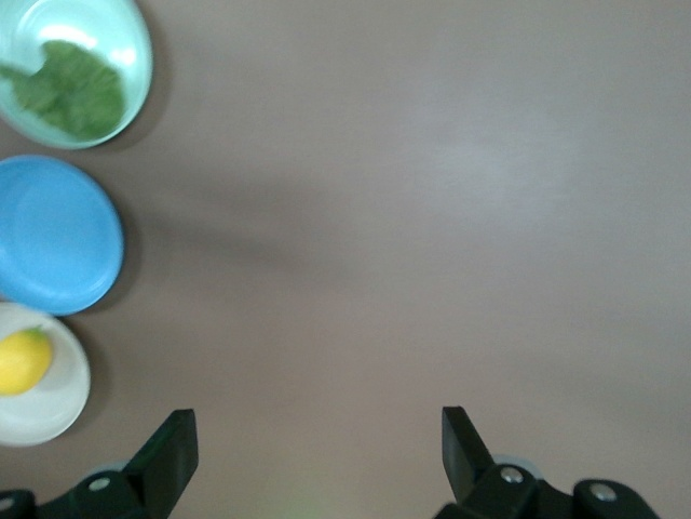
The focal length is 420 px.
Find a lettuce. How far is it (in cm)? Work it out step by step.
Location: (69, 88)
Edge pixels: (43, 121), (86, 50)
Apparent size = sqrt((86 - 43)**2 + (121 - 50)**2) = 83 px
Real size ~ 9.5 cm
Distance from the camera = focal length * real size / apparent size = 420 * 9.5 / 83 = 48.1 cm
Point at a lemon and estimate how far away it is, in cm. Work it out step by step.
Location: (21, 359)
Edge pixels: (26, 329), (26, 390)
Apparent size = 390 - 329 = 61 px
Real size ~ 7.9 cm
Distance from the camera = focal length * real size / apparent size = 420 * 7.9 / 61 = 54.4 cm
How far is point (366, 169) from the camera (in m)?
0.504
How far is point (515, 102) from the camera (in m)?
0.482
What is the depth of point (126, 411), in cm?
57.7
